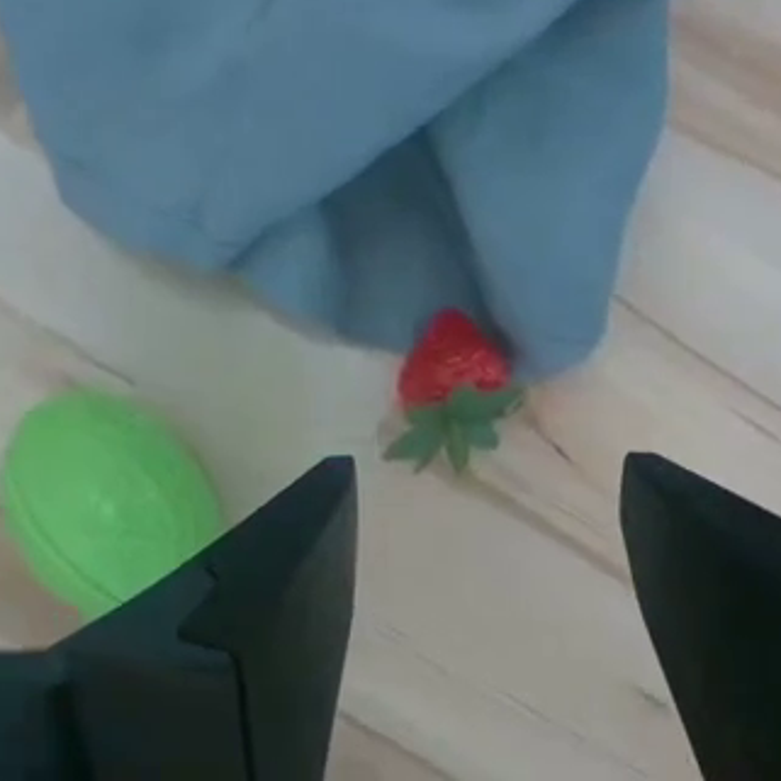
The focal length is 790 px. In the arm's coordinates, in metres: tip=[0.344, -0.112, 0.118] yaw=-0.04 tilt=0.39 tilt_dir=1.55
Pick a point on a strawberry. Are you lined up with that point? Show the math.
Strawberry: pixel (458, 392)
Where the gripper would land: (456, 428)
Error right in the image: about 0.001 m
Error up in the image: about 0.010 m
Image right, in the arm's axes = (cos(yaw), sin(yaw)) = (cos(-0.04), sin(-0.04)) = (0.999, -0.040)
Image up, in the arm's axes = (-sin(yaw), cos(yaw)) = (0.040, 0.999)
Move = error right * image right + error up * image up = 0.001 * (0.999, -0.040) + 0.010 * (0.040, 0.999) = (0.001, 0.010) m
Target = tip + move = (0.344, -0.112) + (0.001, 0.010) = (0.345, -0.102) m
Distance to move = sqrt(0.001^2 + 0.010^2) = 0.010 m
Lined up (within 0.02 m)? 0.010 < 0.02, so yes
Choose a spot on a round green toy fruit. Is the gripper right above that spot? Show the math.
Round green toy fruit: pixel (113, 517)
Where the gripper would land: (456, 428)
Error right in the image: about -0.086 m
Error up in the image: about -0.020 m
Image right, in the arm's axes = (cos(yaw), sin(yaw)) = (cos(-0.04), sin(-0.04)) = (0.999, -0.040)
Image up, in the arm's axes = (-sin(yaw), cos(yaw)) = (0.040, 0.999)
Move = error right * image right + error up * image up = -0.086 * (0.999, -0.040) + (-0.020) * (0.040, 0.999) = (-0.087, -0.017) m
Target = tip + move = (0.344, -0.112) + (-0.087, -0.017) = (0.257, -0.129) m
Distance to move = sqrt((-0.087)^2 + (-0.017)^2) = 0.089 m
Lined up (within 0.02 m)? 0.089 >= 0.02, so no
